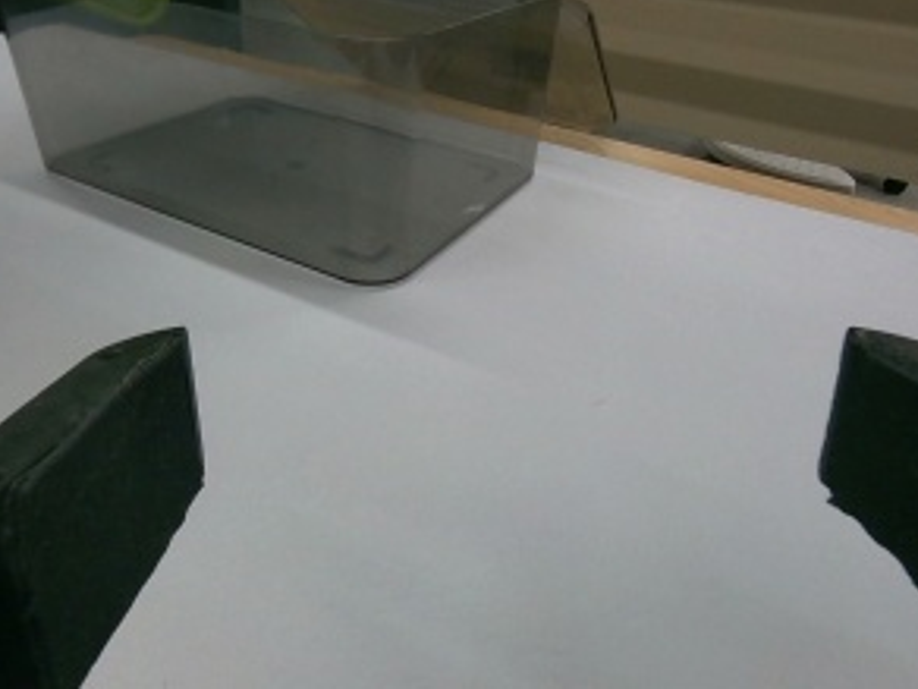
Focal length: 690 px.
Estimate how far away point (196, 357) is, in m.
0.237
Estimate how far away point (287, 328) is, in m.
0.253
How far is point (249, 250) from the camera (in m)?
0.299
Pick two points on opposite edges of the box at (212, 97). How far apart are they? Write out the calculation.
Physical span ≈ 25.4 cm
Edges: (16, 72), (536, 140)
Span in pixels = √((536 - 16)² + (140 - 72)²) = 524 px
